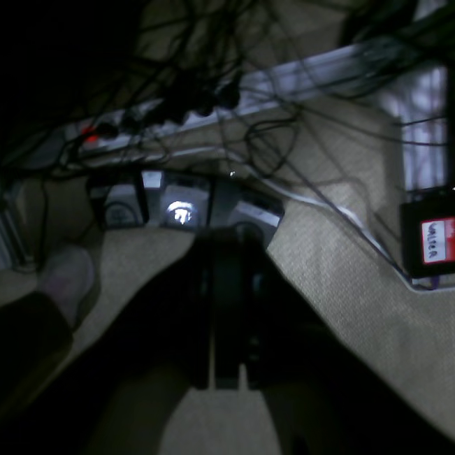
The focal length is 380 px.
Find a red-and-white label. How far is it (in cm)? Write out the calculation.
Pixel: (439, 229)
Edges: (438, 219), (441, 262)
Size in pixels = √((441 − 438)² + (262 − 219)²) = 43 px
Physical size ≈ 7.0 cm
Depth = focal length × physical size ÷ size in pixels = 380 × 7.0 ÷ 43 = 61.9 cm
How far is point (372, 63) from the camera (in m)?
0.564
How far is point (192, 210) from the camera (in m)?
0.687
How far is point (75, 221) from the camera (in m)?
0.754
